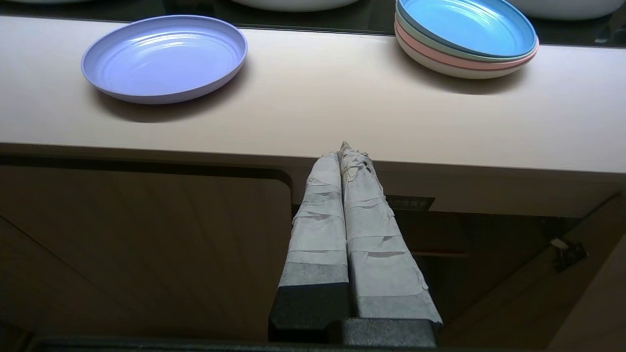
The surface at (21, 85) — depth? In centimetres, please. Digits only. 38.5
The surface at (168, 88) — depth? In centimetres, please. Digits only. 37.6
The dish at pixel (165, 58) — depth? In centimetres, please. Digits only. 41.6
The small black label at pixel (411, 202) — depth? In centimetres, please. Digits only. 37.7
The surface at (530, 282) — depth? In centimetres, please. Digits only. 50.0
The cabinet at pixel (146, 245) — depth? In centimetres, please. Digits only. 45.0
